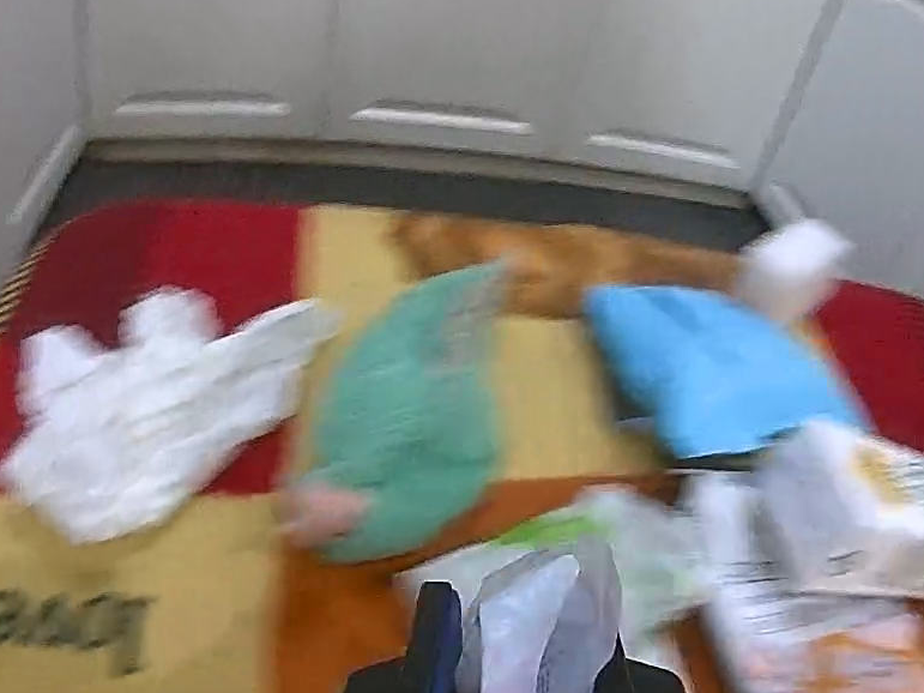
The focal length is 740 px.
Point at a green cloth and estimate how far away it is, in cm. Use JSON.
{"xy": [414, 416], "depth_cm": 21.2}
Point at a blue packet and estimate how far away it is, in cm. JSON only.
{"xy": [701, 368], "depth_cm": 25.1}
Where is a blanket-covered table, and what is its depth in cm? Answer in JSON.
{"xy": [66, 633], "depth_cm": 18.4}
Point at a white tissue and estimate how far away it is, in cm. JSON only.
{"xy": [162, 404], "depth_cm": 21.2}
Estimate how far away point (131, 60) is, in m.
1.06
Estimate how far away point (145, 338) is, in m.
0.24
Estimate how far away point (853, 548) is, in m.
0.20
